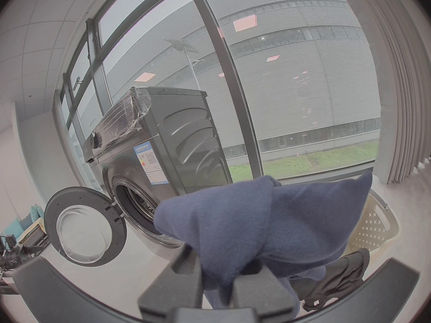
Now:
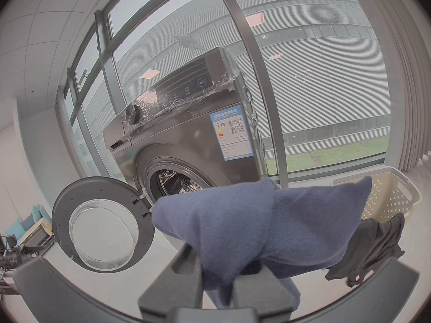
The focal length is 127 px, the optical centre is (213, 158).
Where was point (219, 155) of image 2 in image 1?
[149, 179]
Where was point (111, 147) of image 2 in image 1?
[87, 161]
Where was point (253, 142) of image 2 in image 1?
[167, 171]
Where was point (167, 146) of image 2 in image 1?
[119, 167]
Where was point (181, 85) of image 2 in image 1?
[116, 121]
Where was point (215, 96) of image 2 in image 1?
[135, 132]
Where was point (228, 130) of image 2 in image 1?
[149, 160]
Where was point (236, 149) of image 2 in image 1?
[157, 175]
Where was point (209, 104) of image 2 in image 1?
[133, 138]
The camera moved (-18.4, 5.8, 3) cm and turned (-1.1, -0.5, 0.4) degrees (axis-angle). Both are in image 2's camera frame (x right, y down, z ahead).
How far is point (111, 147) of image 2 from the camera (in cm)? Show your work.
In image 1: (87, 161)
Lens distortion: too large to triangulate
Estimated depth ≈ 45.2 cm
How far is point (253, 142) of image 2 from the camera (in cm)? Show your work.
In image 1: (167, 171)
Lens distortion: small
With the camera's turn undone = (167, 171) rotated by (1.1, 0.5, -0.4) degrees = (168, 169)
Shift in x = 168 - 253 = -85 px
Pixels from centre = 168 - 213 = -45 px
Depth = (focal length · move right - pixels from centre · move ahead) / shift = (127 · (-18.4) - (-45) · 3) / (-85) = (-2336.8 - (-135)) / (-85) = -2201.8 / (-85) = 25.9 cm
